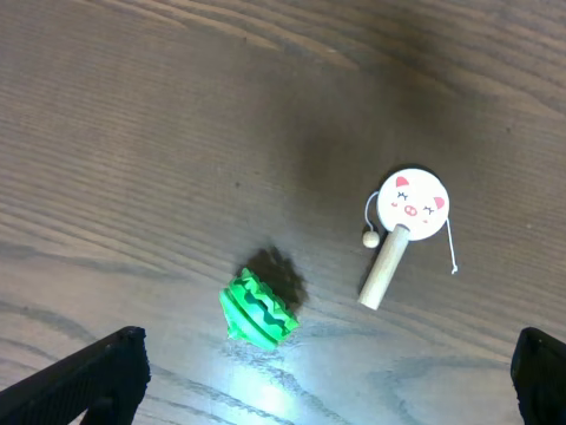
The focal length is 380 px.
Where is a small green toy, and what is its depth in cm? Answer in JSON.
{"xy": [263, 324], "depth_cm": 22.6}
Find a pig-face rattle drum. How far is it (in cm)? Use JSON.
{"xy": [412, 200], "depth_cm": 26.8}
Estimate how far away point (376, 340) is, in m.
0.27
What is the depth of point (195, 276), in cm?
27.5
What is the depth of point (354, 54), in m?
0.29
